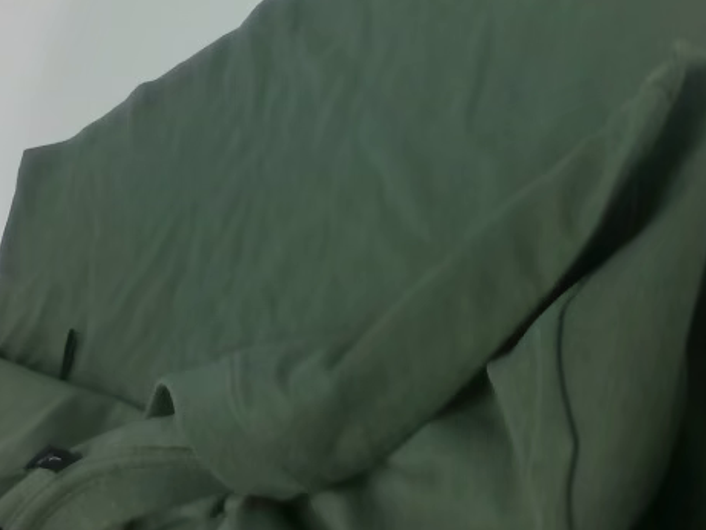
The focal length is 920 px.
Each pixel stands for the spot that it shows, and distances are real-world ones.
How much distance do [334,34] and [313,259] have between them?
0.151 metres

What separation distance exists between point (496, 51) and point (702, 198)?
0.145 m

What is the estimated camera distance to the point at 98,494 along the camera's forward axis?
39.5 centimetres

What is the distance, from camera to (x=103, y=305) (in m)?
0.503

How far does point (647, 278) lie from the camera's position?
0.263 metres

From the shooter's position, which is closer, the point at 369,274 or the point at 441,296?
the point at 441,296

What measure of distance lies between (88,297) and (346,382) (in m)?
0.250

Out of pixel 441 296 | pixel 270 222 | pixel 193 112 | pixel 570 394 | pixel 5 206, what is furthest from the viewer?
pixel 5 206

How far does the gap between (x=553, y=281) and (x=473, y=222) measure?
2.30 inches

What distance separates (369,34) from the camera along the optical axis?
0.466 metres

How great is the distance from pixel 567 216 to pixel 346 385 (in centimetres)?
9.3

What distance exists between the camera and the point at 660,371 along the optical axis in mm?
251

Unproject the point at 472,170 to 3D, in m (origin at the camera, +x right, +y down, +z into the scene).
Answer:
(0.046, -0.036, 0.357)

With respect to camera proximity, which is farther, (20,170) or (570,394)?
(20,170)

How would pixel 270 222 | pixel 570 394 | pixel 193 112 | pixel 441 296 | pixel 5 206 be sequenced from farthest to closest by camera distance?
1. pixel 5 206
2. pixel 193 112
3. pixel 270 222
4. pixel 441 296
5. pixel 570 394

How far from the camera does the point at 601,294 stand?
10.62 inches

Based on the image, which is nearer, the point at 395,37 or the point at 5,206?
the point at 395,37

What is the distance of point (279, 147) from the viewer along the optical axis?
1.531 feet

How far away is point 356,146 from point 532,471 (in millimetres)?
202

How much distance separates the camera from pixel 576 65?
1.153 ft

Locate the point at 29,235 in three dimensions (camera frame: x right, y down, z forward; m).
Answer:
(-0.220, -0.020, 0.627)

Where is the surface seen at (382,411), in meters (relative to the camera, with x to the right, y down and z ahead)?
(0.010, 0.049, 0.311)

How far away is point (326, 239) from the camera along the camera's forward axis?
1.305 ft
